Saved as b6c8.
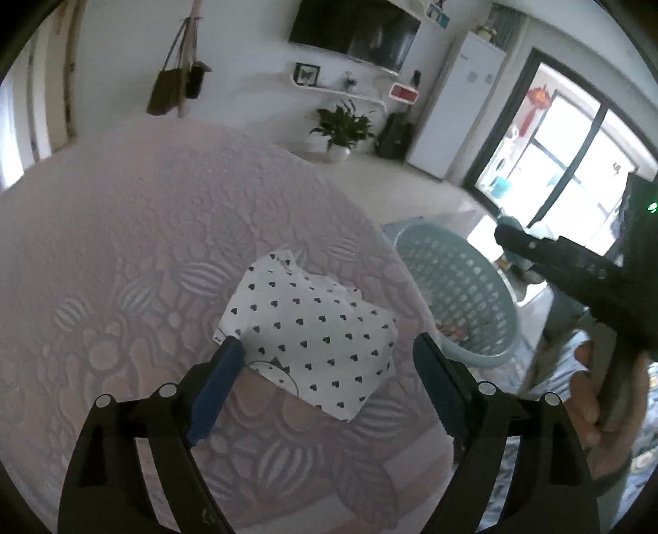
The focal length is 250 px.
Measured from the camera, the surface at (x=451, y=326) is 47.5 centimetres away.
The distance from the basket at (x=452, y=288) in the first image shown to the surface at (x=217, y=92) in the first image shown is 159.4 centimetres.
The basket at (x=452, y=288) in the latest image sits 46.1 centimetres from the camera.
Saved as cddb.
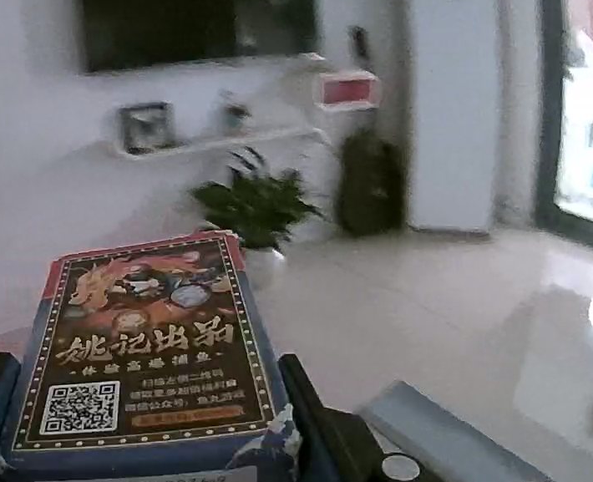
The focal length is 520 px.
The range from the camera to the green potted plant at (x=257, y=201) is 191.5 centimetres.
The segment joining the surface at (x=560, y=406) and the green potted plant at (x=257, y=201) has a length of 134.6 centimetres.
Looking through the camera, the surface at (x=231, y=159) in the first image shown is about 19.8 centimetres away.
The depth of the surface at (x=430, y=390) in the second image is 87.6 centimetres.
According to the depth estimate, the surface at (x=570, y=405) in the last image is 81.2 centimetres from the camera.
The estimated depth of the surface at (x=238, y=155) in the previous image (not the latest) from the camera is 20.5 centimetres.
